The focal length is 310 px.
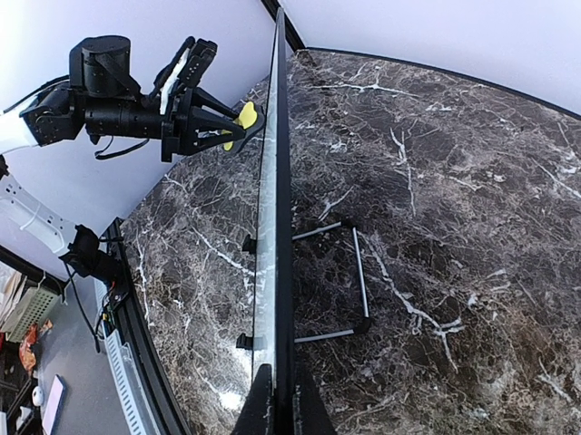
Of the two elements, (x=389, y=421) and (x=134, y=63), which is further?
(x=134, y=63)

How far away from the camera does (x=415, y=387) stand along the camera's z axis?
0.263m

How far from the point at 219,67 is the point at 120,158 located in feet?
1.173

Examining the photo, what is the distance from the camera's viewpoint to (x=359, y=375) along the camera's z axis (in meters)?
0.299

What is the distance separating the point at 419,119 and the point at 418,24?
0.204 metres

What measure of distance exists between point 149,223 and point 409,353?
607mm

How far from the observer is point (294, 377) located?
8.0cm

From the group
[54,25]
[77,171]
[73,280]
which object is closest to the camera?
[54,25]

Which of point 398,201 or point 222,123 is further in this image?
point 398,201

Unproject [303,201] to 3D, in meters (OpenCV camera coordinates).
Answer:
(0.032, -0.025, 0.474)

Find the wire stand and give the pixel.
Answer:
(362, 275)

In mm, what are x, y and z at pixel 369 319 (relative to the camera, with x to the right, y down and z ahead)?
(97, 114, 328)

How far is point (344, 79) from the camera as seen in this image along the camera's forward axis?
0.603 metres

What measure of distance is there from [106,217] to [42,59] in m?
0.456

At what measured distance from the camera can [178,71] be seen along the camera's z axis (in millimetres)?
293

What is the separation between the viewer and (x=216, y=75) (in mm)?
768

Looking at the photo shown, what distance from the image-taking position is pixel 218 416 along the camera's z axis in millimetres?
346

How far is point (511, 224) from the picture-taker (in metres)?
0.294

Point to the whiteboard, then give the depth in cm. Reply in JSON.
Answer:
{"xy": [276, 227], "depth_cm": 11.2}
